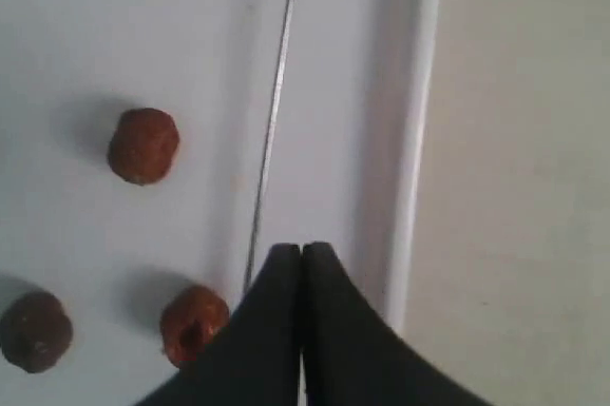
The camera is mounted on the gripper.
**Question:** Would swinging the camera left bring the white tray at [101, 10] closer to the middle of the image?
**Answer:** yes

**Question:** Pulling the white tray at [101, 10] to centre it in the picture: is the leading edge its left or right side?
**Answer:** right

